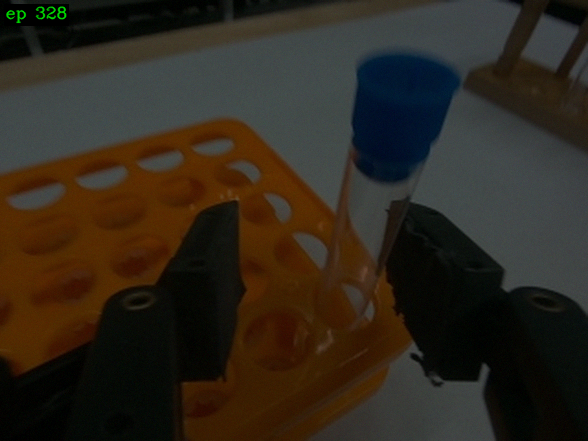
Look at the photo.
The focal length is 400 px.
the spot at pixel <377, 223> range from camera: 2.8 in
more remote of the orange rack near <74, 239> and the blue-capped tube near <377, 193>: the orange rack
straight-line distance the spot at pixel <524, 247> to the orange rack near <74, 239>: 8.1 in
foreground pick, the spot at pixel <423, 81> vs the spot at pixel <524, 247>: the spot at pixel <423, 81>
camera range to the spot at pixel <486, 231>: 8.4 in
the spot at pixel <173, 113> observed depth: 10.5 in
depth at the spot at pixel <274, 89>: 11.9 in
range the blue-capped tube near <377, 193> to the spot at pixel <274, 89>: 9.7 in
